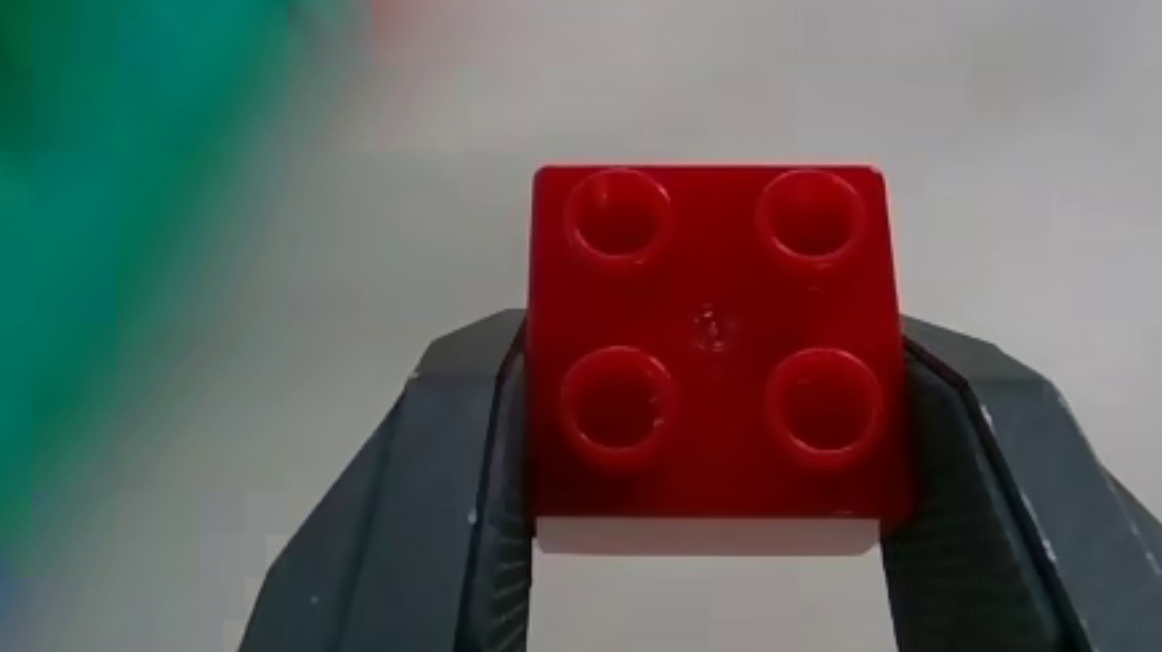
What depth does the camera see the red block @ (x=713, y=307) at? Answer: 91mm or so.
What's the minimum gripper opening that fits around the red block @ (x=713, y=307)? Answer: I'd say 32mm.
